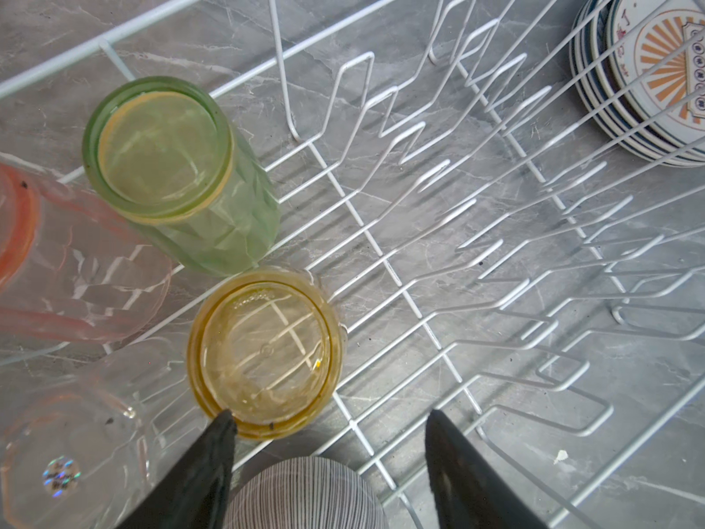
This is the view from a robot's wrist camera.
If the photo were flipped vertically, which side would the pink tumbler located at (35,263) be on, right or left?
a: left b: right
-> a
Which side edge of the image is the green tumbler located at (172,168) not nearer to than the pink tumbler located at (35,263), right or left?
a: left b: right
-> a
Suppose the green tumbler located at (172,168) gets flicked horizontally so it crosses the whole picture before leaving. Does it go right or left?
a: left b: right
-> b
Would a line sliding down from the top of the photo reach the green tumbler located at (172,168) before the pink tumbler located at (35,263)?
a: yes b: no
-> a
